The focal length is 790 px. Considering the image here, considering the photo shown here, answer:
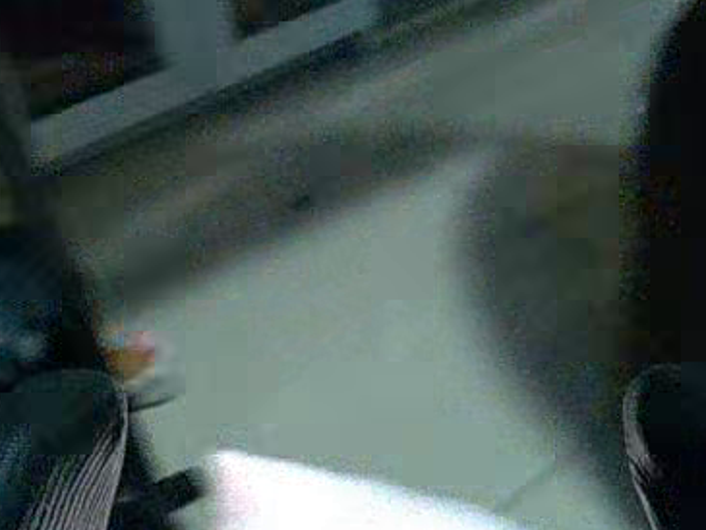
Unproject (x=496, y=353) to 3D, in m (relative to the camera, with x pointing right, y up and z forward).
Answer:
(0.147, -0.093, 0.826)

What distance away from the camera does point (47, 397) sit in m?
0.081

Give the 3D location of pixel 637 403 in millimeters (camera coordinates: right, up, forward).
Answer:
(35, -17, 97)

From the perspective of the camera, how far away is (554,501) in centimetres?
67.8

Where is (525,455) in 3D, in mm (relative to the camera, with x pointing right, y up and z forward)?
(157, -176, 722)

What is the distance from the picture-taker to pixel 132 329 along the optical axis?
901 millimetres

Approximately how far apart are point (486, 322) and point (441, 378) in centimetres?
9.5

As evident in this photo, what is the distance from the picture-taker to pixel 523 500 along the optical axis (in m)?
0.683

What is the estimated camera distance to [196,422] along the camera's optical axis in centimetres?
78.6

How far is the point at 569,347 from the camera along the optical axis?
2.696ft

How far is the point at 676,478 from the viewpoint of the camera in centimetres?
8.6

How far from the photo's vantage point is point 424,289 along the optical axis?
0.912 meters

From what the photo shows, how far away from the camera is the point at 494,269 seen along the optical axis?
3.051 feet
